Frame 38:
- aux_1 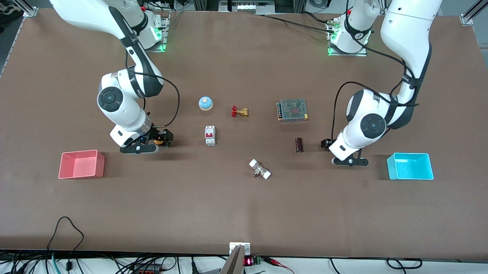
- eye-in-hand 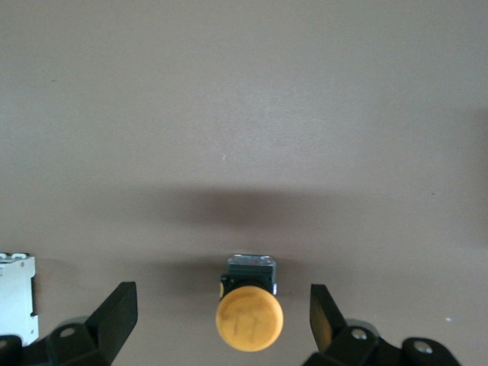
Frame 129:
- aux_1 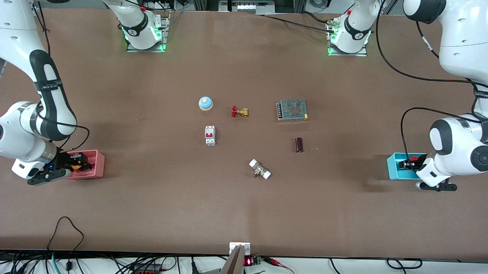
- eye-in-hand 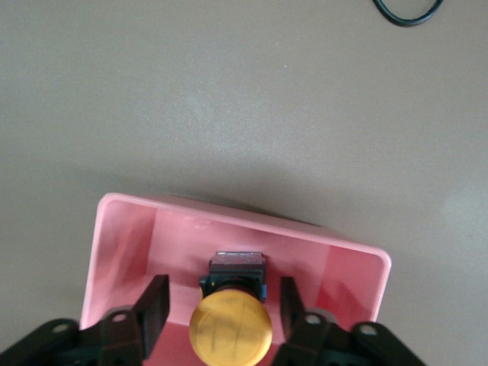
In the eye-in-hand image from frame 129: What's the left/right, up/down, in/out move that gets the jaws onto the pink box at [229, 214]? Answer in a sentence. The fingertips will meet the pink box at [229, 214] after a gripper-frame move of 2 millimetres to the right, 45 millimetres up and 4 millimetres back.
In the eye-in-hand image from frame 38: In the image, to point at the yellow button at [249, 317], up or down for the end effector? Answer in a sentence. In the wrist camera frame, the gripper points at the yellow button at [249, 317] by going down.
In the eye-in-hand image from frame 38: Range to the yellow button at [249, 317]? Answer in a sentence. Along the camera's viewing axis, the yellow button at [249, 317] is 169 millimetres out.
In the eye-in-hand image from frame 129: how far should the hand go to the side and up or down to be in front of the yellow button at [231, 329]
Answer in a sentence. To center the yellow button at [231, 329] on the tool axis, the gripper moves 4 millimetres to the right and 1 millimetre down.
